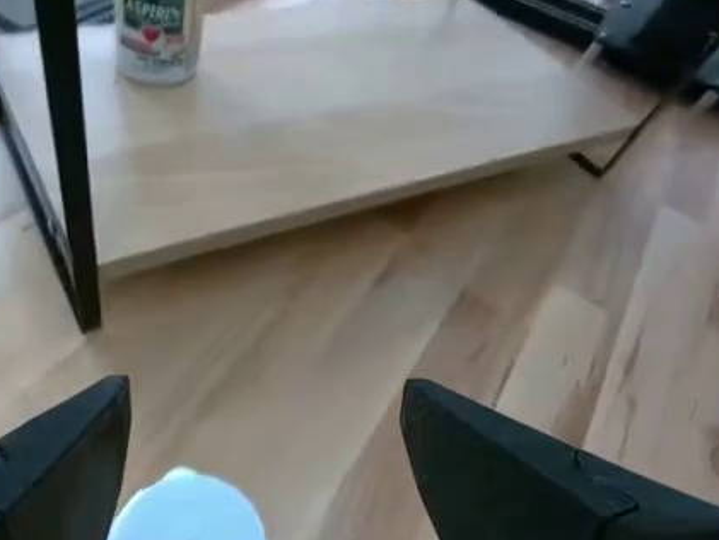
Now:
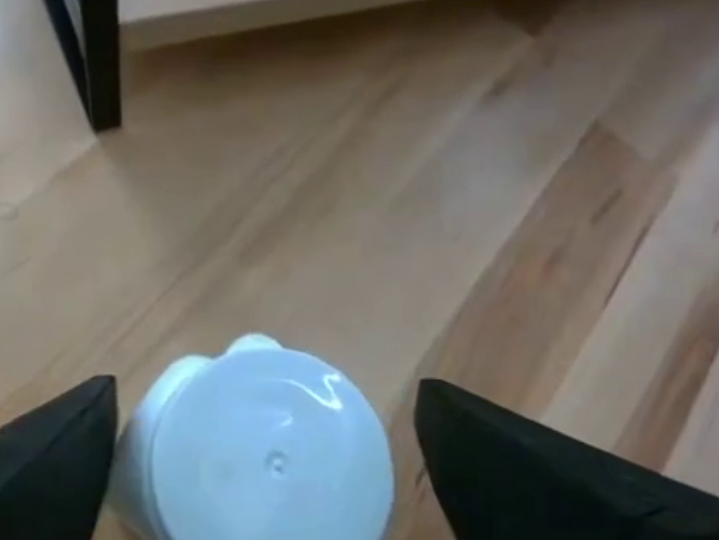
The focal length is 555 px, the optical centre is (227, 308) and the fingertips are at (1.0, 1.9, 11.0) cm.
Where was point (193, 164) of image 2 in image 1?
[157, 351]
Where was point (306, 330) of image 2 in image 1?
[243, 472]
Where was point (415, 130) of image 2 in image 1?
[323, 312]
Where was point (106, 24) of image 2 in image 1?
[88, 267]
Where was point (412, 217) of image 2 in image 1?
[323, 377]
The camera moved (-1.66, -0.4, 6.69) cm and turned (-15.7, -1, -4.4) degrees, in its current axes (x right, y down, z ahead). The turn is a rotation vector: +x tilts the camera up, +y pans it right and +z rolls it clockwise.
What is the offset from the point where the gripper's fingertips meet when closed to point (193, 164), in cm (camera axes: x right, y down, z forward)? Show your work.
Match in image 1: (157, 351)
Lens distortion: small
With the camera's turn undone = (157, 351) rotated by (15.7, 1, 4.4) degrees = (169, 192)
Disparity in y = 192 - 164 = 28 px
Pixels from centre = 192 - 308 = -116 px
Depth = (focal length × move down - pixels from centre × move ahead) / disparity = (555 × (-0.4) - (-116) × 6.69) / 28 = (-222 - (-776.04)) / 28 = 554.04 / 28 = 19.8 cm
Right of the camera = (x - centre x) × depth / focal length = (193 - 227) × 19.8 / 555 = -1.2 cm
Down from the camera = (y - centre y) × depth / focal length = (164 - 308) × 19.8 / 555 = -5.1 cm
From the fingertips = (right, down, depth) - fingertips = (-1.2, -5.1, 19.8) - (1.0, 1.9, 11.0) = (-2.2, -7.0, 8.8) cm
If I closed now, would that point be between the fingertips? no
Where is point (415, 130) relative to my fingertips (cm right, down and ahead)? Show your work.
Match in image 1: (323, 312)
Lens distortion: small
With the camera's turn undone = (323, 312) rotated by (15.7, 1, 4.4) degrees = (342, 164)
Disparity in x = 342 - 415 = -73 px
Pixels from centre = 342 - 227 = 115 px
Depth = (focal length × move right - pixels from centre × move ahead) / disparity = (555 × (-1.66) - 115 × 6.69) / (-73) = (-921.3 - 769.35) / (-73) = -1690.65 / (-73) = 23.2 cm
Right of the camera = (x - centre x) × depth / focal length = (415 - 227) × 23.2 / 555 = 7.9 cm
Down from the camera = (y - centre y) × depth / focal length = (130 - 308) × 23.2 / 555 = -7.4 cm
From the fingertips = (right, down, depth) - fingertips = (7.9, -7.4, 23.2) - (1.0, 1.9, 11.0) = (6.9, -9.3, 12.2) cm
If I closed now, would that point be between the fingertips? no
